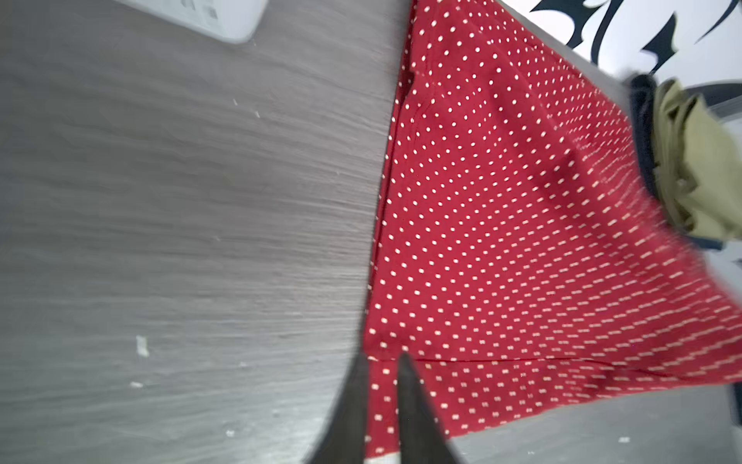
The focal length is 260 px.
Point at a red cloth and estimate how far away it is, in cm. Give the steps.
Pixel: (542, 294)
Edges: (542, 43), (554, 406)
Size in the image = √((554 - 542)² + (406 - 43)²) = 363 px
Physical size ≈ 38.4 cm
Distance = focal length × physical size / size in the image = 260 × 38.4 / 363 = 27.5 cm
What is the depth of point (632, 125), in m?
0.445
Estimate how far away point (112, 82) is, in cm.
15.0
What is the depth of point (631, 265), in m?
0.297
